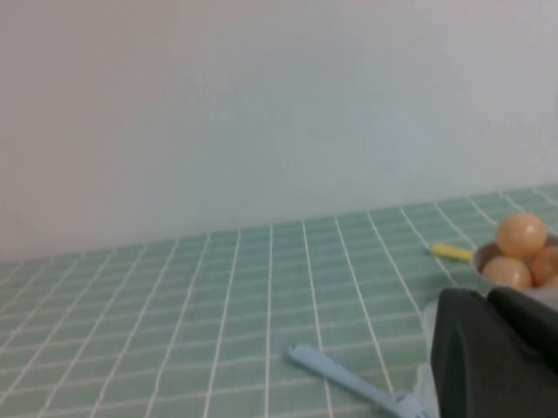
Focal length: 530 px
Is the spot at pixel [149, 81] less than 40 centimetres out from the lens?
No
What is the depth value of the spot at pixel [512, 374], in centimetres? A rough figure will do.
8 centimetres
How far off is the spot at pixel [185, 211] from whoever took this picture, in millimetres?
790 millimetres
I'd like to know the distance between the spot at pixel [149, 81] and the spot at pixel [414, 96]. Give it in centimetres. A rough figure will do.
36 centimetres
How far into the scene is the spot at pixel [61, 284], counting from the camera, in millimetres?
714 millimetres
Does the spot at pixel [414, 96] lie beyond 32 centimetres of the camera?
Yes
